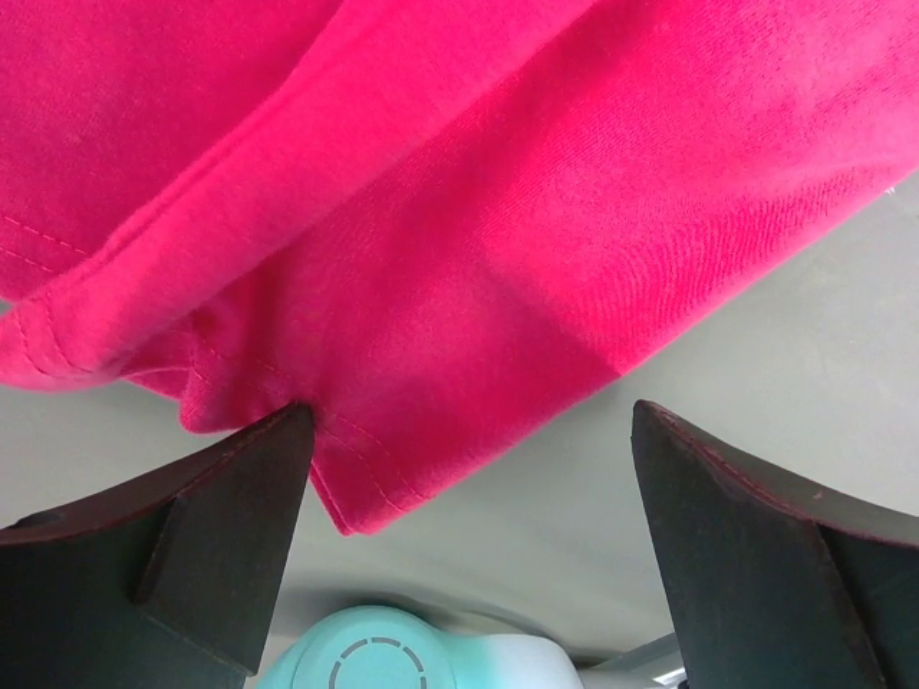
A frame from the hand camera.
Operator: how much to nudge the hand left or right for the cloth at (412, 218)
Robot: left: 0.012m
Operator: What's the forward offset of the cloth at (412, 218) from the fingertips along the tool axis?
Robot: roughly 0.010m
